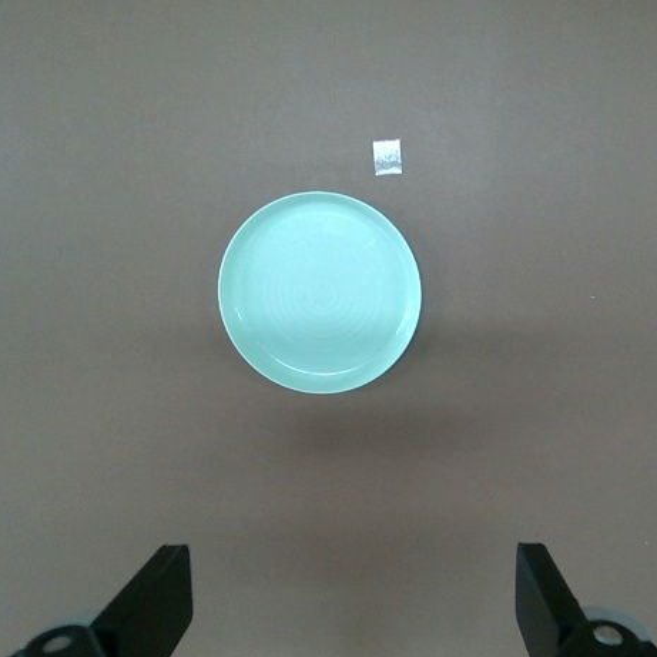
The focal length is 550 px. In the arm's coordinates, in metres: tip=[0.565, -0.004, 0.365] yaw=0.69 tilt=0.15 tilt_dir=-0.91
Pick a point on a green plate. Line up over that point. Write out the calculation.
Green plate: pixel (319, 292)
Where the gripper would land: (379, 323)
Error right in the picture ≈ -0.055 m
Error up in the picture ≈ 0.029 m
Picture right, in the arm's axes = (cos(yaw), sin(yaw)) = (cos(0.69), sin(0.69)) = (0.771, 0.637)
Picture up, in the arm's axes = (-sin(yaw), cos(yaw)) = (-0.637, 0.771)
Move = error right * picture right + error up * picture up = -0.055 * (0.771, 0.637) + 0.029 * (-0.637, 0.771) = (-0.061, -0.013) m
New position = tip + move = (0.565, -0.004) + (-0.061, -0.013) = (0.504, -0.017) m
Length of the move = sqrt((-0.061)^2 + (-0.013)^2) = 0.062 m
Lined up already (within 0.02 m)? 0.062 >= 0.02, so no
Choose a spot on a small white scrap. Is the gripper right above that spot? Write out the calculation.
Small white scrap: pixel (386, 150)
Where the gripper would land: (379, 323)
Error right in the picture ≈ 0.009 m
Error up in the picture ≈ 0.154 m
Picture right, in the arm's axes = (cos(yaw), sin(yaw)) = (cos(0.69), sin(0.69)) = (0.771, 0.637)
Picture up, in the arm's axes = (-sin(yaw), cos(yaw)) = (-0.637, 0.771)
Move = error right * picture right + error up * picture up = 0.009 * (0.771, 0.637) + 0.154 * (-0.637, 0.771) = (-0.091, 0.124) m
New position = tip + move = (0.565, -0.004) + (-0.091, 0.124) = (0.474, 0.120) m
Length of the move = sqrt((-0.091)^2 + 0.124^2) = 0.154 m
Lined up (within 0.02 m)? 0.154 >= 0.02, so no
